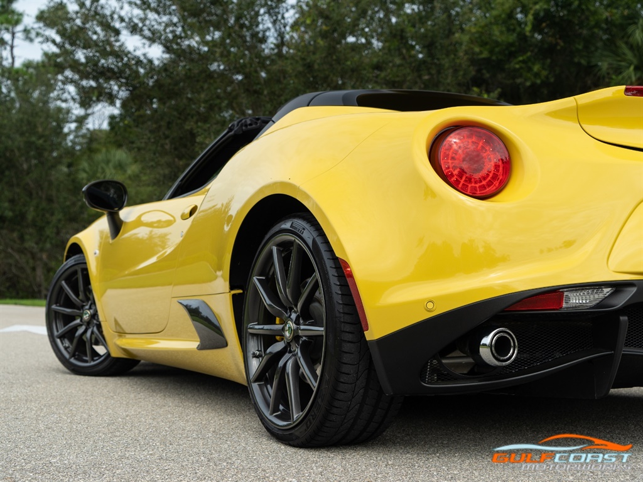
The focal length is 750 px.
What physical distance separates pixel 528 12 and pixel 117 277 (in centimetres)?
1425

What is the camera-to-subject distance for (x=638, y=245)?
2.07m

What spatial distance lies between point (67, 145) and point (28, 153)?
126 cm

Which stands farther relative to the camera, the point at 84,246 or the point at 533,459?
the point at 84,246

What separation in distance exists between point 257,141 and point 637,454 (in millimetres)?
1812

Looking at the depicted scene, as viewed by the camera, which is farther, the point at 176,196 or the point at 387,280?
the point at 176,196

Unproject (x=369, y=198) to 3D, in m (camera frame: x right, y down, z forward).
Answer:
(0.15, -0.13, 2.32)

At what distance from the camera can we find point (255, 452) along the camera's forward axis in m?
2.48

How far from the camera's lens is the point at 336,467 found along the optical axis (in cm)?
223

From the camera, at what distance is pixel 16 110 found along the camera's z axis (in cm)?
2411

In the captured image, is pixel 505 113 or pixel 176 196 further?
pixel 176 196

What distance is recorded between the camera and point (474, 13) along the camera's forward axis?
17.0 metres

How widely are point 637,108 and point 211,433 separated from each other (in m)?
1.83

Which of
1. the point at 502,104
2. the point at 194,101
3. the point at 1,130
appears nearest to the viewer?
the point at 502,104

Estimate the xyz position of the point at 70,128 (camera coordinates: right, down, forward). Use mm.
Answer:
(-8320, -3718, 25016)

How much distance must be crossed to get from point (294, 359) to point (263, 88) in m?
12.8

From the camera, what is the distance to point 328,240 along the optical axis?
241 centimetres

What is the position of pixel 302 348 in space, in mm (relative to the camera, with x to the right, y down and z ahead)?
(-63, 364, 2553)

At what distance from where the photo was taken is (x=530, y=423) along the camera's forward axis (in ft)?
9.33

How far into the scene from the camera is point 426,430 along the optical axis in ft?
8.93

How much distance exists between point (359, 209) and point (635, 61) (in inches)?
564

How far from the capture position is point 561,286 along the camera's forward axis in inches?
80.0

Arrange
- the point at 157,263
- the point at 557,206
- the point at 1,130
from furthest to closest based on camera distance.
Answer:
1. the point at 1,130
2. the point at 157,263
3. the point at 557,206
